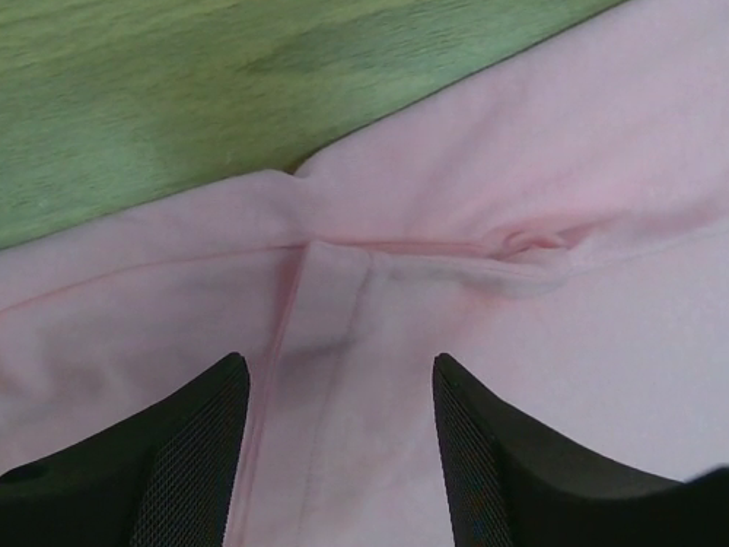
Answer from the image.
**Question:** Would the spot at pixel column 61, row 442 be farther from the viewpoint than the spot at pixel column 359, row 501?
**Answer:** No

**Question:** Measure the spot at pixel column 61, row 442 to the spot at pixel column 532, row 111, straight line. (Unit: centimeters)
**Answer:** 17.3

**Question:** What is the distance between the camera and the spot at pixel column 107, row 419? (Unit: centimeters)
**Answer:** 16.5

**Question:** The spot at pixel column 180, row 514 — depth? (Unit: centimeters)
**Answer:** 9.5

